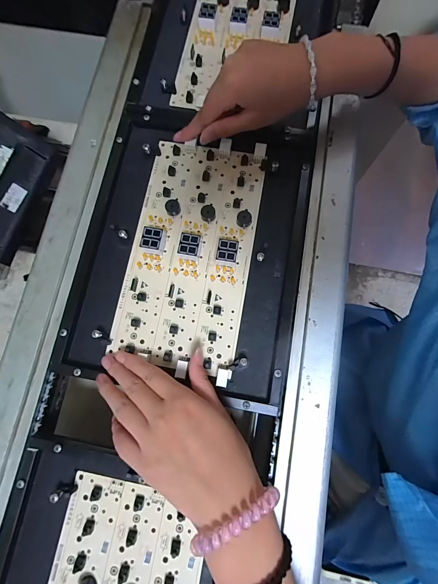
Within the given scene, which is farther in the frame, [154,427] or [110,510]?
[110,510]

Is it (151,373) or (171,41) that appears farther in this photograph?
(171,41)

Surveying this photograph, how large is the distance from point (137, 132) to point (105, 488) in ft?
1.26

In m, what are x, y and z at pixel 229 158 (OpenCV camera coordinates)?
(0.013, -0.159, 0.325)

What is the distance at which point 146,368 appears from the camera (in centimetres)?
25.1

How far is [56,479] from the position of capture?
25.7 cm

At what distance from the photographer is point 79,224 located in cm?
30.0

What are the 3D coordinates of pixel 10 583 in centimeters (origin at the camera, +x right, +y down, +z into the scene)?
(-18.4, 25.7, 24.0)

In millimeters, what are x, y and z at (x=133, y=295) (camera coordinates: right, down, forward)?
(-93, 4, 293)

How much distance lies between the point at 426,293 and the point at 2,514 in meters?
0.46

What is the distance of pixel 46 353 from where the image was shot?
0.28 meters

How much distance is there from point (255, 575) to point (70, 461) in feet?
0.62

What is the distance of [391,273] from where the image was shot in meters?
1.08

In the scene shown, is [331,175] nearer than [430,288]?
No

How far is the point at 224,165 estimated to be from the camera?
0.32m

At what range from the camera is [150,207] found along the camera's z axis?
0.31m

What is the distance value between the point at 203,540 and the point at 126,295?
8.49 inches

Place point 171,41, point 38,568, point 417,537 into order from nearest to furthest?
point 417,537 → point 38,568 → point 171,41

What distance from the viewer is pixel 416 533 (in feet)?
0.68

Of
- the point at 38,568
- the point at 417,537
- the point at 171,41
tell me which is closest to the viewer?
the point at 417,537

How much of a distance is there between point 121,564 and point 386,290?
1130mm

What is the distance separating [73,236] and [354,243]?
1.07 metres

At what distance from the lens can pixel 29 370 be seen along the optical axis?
0.27m
